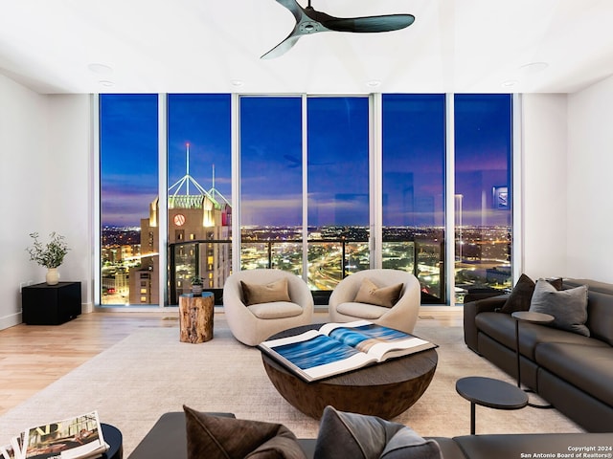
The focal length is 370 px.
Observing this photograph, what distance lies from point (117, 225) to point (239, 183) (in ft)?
6.27

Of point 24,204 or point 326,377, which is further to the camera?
point 24,204

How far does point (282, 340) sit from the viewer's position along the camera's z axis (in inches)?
106

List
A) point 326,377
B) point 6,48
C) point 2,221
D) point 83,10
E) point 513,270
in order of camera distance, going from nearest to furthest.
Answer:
1. point 326,377
2. point 83,10
3. point 6,48
4. point 2,221
5. point 513,270

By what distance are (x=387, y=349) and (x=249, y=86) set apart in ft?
12.8

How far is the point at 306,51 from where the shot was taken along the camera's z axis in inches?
152

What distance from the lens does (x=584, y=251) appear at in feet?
15.9

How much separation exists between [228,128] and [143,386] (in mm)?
3755

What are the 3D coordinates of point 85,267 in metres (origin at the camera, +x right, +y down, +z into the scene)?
(-3.11, 0.53, 5.23)

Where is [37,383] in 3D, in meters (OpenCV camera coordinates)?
(-2.10, 1.21, 2.90)

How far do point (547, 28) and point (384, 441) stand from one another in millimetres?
3874

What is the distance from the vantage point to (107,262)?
543cm

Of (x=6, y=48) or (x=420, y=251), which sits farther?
(x=420, y=251)

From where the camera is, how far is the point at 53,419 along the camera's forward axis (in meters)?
2.35

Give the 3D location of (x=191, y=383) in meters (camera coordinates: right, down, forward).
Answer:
(-0.90, 1.20, 2.88)

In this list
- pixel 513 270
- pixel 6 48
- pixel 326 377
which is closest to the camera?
pixel 326 377

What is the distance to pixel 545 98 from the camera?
5156 millimetres

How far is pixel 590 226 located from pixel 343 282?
3.31m

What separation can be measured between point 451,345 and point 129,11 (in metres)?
4.26

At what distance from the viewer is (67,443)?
126 cm

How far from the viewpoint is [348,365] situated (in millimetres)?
2221

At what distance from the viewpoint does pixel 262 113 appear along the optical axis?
17.9 ft

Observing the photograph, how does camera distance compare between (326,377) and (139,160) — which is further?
(139,160)
